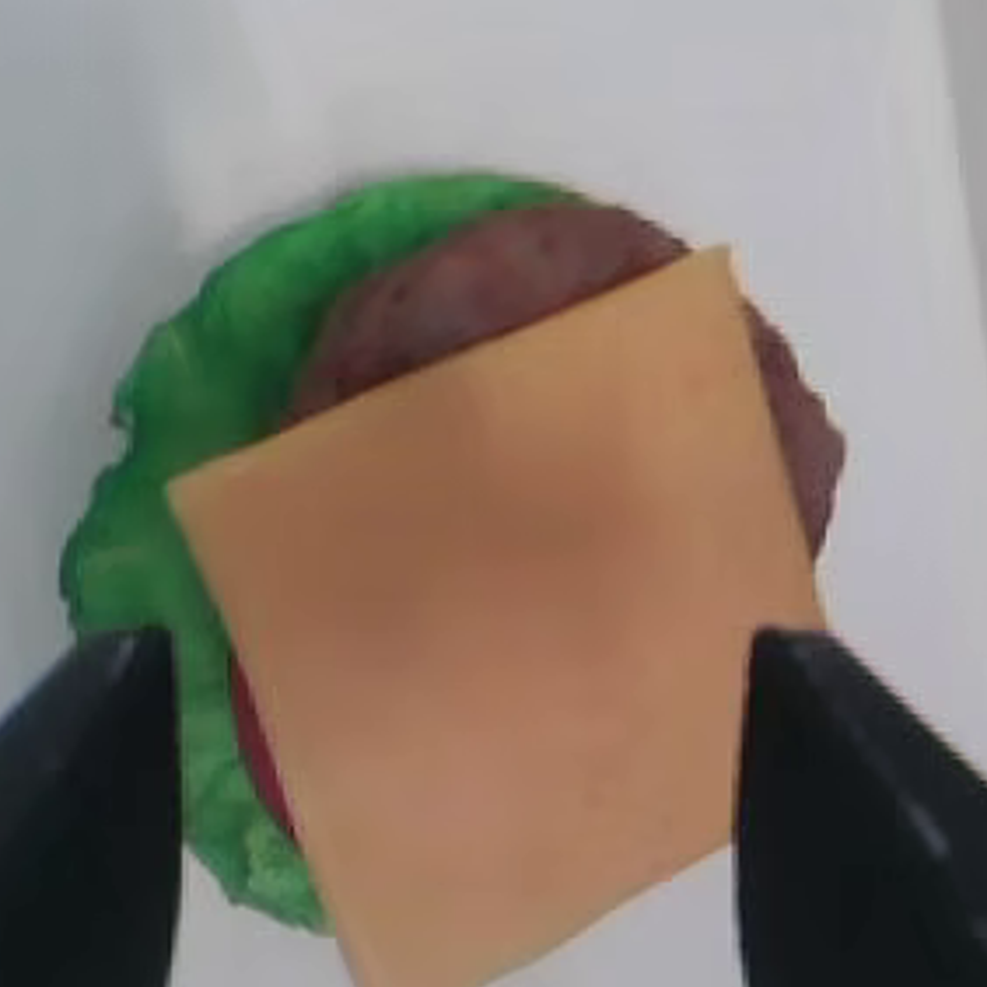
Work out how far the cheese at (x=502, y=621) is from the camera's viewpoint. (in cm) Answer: Roughly 22.8 centimetres from the viewpoint.
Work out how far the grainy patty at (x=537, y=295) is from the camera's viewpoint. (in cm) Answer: Roughly 24.5 centimetres from the viewpoint.
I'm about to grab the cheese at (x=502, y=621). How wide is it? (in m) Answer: Somewhere near 0.079 metres.
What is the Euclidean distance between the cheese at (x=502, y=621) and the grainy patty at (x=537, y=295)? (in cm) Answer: It comes to 4.7 centimetres.
